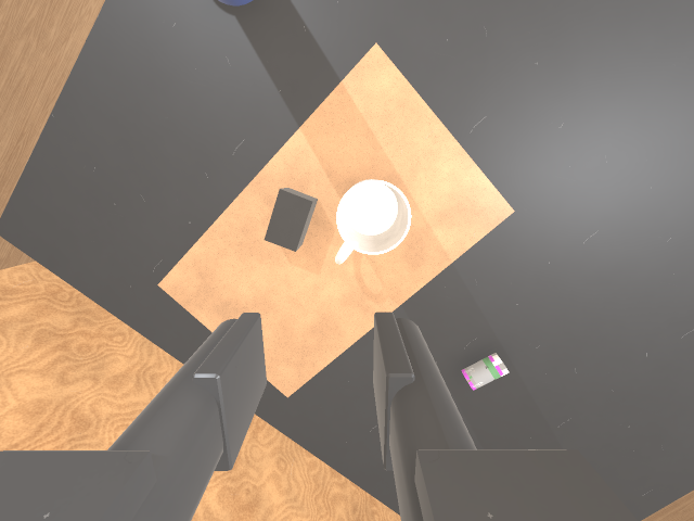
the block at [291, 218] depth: 38.6 centimeters
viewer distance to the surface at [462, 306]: 45.7 centimeters
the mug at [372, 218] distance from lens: 42.3 centimeters
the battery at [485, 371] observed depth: 45.3 centimeters
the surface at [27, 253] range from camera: 47.0 centimeters
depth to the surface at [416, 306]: 46.1 centimeters
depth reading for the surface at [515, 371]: 48.3 centimeters
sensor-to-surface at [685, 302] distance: 43.7 centimeters
